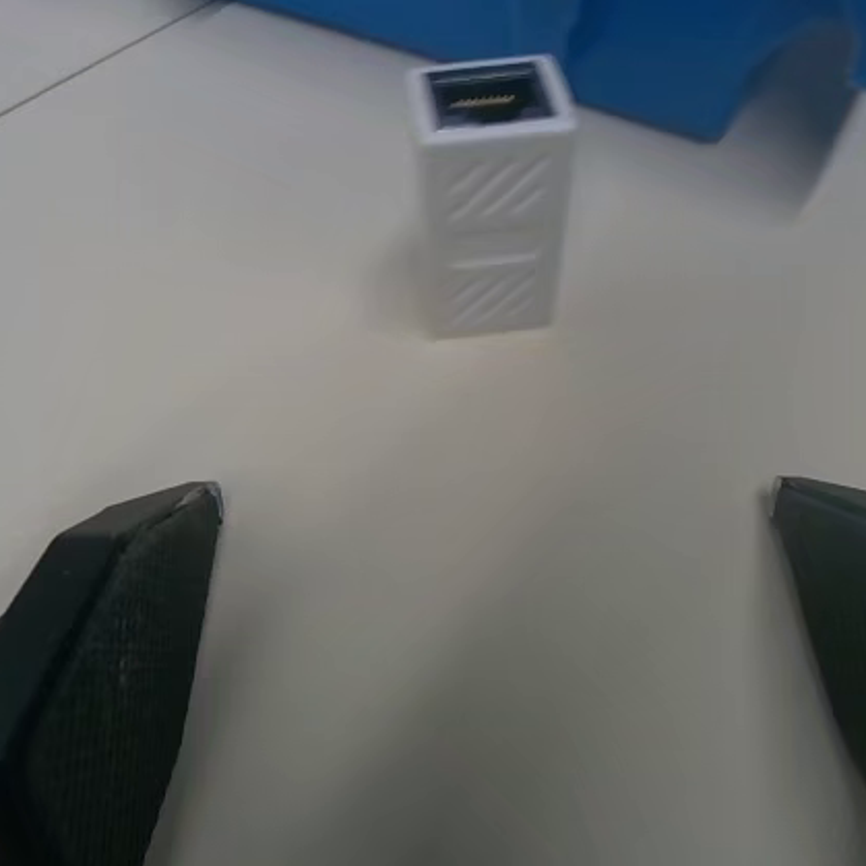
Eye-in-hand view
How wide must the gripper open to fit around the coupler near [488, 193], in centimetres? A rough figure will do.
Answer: 2 centimetres
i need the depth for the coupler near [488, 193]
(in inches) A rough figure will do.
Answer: 4 inches
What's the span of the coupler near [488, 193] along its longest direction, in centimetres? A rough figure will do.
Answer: 4 centimetres
